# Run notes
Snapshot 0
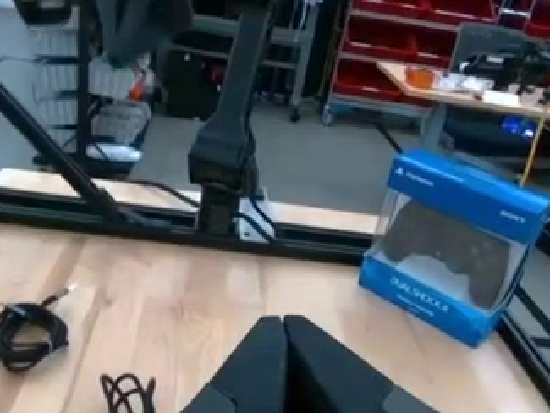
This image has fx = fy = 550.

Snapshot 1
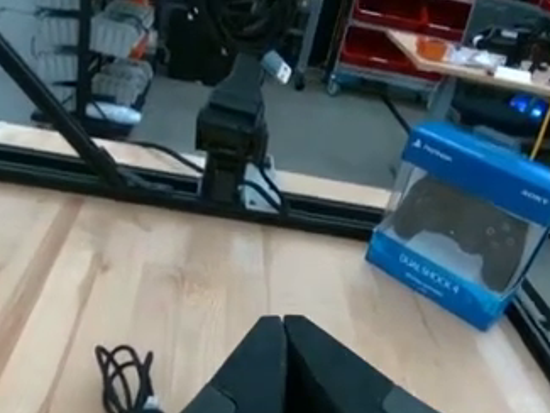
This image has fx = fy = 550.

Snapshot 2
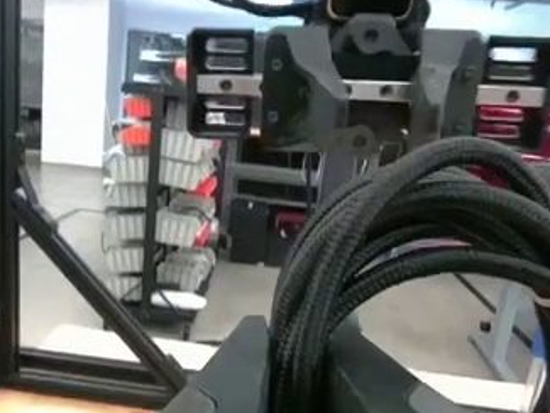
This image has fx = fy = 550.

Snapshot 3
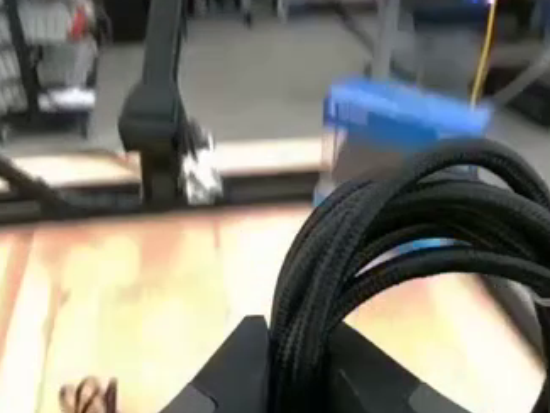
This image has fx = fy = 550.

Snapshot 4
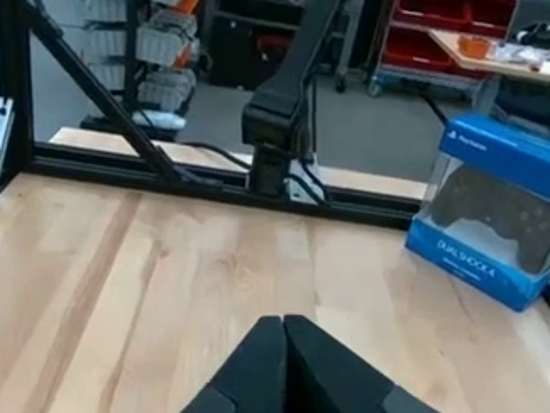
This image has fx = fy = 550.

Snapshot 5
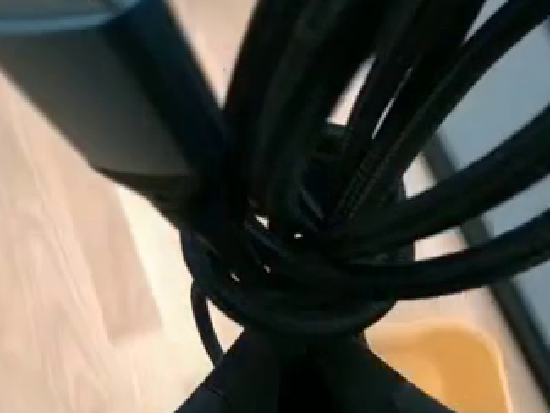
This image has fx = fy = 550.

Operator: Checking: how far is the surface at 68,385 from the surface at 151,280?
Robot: 4.6 in
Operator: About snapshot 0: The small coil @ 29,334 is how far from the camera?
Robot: 20.5 in
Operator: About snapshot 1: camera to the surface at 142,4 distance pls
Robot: 109.7 in
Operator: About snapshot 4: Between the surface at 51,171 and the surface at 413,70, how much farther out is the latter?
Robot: 143.0 in
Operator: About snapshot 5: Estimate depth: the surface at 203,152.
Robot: 2.6 in
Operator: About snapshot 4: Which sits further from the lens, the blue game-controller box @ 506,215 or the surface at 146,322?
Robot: the blue game-controller box @ 506,215
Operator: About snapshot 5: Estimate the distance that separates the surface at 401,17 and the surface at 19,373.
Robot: 18.6 in
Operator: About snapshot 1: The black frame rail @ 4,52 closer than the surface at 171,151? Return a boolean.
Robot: true
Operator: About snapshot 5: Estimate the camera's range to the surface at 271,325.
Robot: 3.4 in
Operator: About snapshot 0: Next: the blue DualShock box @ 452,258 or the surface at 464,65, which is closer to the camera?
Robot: the blue DualShock box @ 452,258
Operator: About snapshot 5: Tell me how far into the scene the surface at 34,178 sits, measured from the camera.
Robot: 20.0 in
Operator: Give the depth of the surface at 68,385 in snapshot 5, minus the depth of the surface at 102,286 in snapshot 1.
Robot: -4.2 in
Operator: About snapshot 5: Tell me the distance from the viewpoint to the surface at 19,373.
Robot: 17.3 in
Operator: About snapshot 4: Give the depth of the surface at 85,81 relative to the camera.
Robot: 27.8 in
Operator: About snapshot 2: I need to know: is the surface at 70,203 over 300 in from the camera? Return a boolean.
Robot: false
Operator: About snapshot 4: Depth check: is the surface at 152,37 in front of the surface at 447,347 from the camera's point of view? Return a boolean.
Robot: false
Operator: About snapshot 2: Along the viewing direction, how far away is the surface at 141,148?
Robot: 100.2 in
